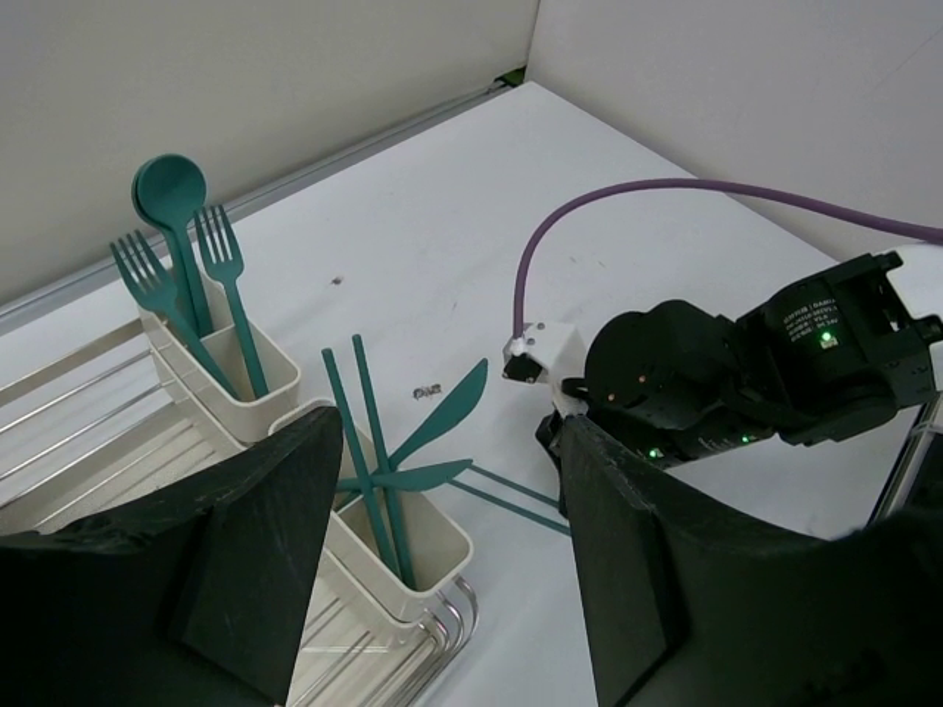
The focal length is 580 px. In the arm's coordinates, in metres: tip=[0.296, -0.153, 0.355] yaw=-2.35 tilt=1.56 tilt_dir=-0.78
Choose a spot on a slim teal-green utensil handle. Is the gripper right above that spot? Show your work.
Slim teal-green utensil handle: pixel (243, 332)
Spot straight below the gripper: (416, 616)
Offset right in the picture ≈ -0.120 m
Offset up in the picture ≈ 0.160 m
Picture right, in the arm's axes = (cos(yaw), sin(yaw)) = (cos(-2.35), sin(-2.35)) = (-0.703, -0.711)
Picture up, in the arm's axes = (-sin(yaw), cos(yaw)) = (0.711, -0.703)
Move = offset right × picture right + offset up × picture up = -0.120 × (-0.703, -0.711) + 0.160 × (0.711, -0.703) = (0.198, -0.027) m
Target = tip + move = (0.296, -0.153) + (0.198, -0.027) = (0.494, -0.180) m
Length of the move = √(0.198² + (-0.027)²) = 0.200 m
Lined up (within 0.02 m)? 0.200 ≥ 0.02, so no
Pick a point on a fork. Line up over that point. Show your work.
Fork: pixel (152, 286)
Spot straight below the gripper: (416, 616)
Offset right in the picture ≈ -0.163 m
Offset up in the picture ≈ 0.155 m
Picture right, in the arm's axes = (cos(yaw), sin(yaw)) = (cos(-2.35), sin(-2.35)) = (-0.703, -0.711)
Picture up, in the arm's axes = (-sin(yaw), cos(yaw)) = (0.711, -0.703)
Move = offset right × picture right + offset up × picture up = -0.163 × (-0.703, -0.711) + 0.155 × (0.711, -0.703) = (0.225, 0.007) m
Target = tip + move = (0.296, -0.153) + (0.225, 0.007) = (0.521, -0.146) m
Length of the move = √(0.225² + 0.007²) = 0.225 m
Already lined up (within 0.02 m)? 0.225 ≥ 0.02, so no
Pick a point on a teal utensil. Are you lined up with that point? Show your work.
Teal utensil: pixel (221, 254)
Spot straight below the gripper: (416, 616)
Offset right in the picture ≈ -0.137 m
Offset up in the picture ≈ 0.197 m
Picture right, in the arm's axes = (cos(yaw), sin(yaw)) = (cos(-2.35), sin(-2.35)) = (-0.703, -0.711)
Picture up, in the arm's axes = (-sin(yaw), cos(yaw)) = (0.711, -0.703)
Move = offset right × picture right + offset up × picture up = -0.137 × (-0.703, -0.711) + 0.197 × (0.711, -0.703) = (0.236, -0.041) m
Target = tip + move = (0.296, -0.153) + (0.236, -0.041) = (0.532, -0.194) m
Length of the move = √(0.236² + (-0.041)²) = 0.240 m
Lined up (within 0.02 m)? 0.240 ≥ 0.02, so no
